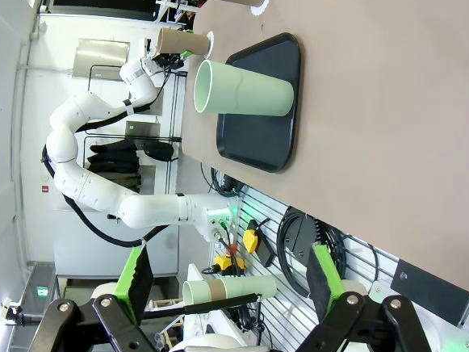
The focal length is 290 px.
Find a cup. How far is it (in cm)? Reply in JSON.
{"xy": [226, 88], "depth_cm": 43.4}
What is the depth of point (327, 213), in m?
0.41
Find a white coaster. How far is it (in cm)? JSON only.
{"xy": [257, 11], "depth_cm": 61.6}
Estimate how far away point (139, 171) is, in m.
4.33
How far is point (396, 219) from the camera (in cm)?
29.8
